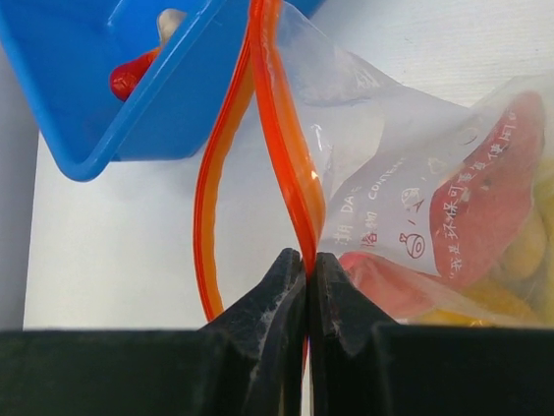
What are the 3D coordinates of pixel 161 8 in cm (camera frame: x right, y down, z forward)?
(-13.6, -23.8, 51.7)

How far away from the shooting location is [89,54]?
0.526 m

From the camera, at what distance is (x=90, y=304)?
0.569 meters

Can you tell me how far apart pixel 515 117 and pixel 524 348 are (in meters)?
0.310

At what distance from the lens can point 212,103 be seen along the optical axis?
0.413 metres

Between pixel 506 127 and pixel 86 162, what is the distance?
335 millimetres

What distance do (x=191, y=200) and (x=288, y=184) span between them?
1.209ft

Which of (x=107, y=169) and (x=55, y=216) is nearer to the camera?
(x=107, y=169)

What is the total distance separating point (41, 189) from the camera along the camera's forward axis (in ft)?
2.129

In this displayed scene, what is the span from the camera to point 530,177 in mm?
281

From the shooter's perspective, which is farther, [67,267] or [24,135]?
[24,135]

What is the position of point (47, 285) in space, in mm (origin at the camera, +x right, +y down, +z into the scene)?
(-323, 110, 628)

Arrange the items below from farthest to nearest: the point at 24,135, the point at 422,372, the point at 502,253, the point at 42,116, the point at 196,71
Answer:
the point at 24,135 → the point at 42,116 → the point at 196,71 → the point at 502,253 → the point at 422,372

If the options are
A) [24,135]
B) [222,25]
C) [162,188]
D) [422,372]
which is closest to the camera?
[422,372]

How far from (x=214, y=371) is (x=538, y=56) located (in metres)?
0.339

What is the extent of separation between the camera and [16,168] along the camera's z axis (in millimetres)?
672

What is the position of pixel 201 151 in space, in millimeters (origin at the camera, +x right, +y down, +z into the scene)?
(-80, -61, 471)

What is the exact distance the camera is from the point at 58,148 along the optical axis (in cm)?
39.9

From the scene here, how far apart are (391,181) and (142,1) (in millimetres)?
446

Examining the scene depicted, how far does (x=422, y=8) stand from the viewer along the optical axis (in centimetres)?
33.8

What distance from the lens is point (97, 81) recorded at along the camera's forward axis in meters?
0.502

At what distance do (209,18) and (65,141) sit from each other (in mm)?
188

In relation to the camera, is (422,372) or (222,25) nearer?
(422,372)
